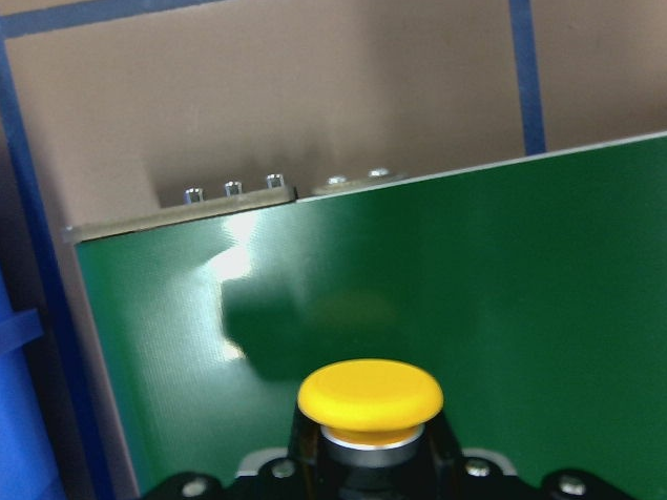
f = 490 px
point (625, 283) depth = 17.2 centimeters
closest to lens, point (576, 73) or point (546, 262) = Point (546, 262)
spatial distance point (576, 73) to point (426, 444) = 18.6 centimeters
camera-to-point (9, 192) distance = 22.9 centimeters
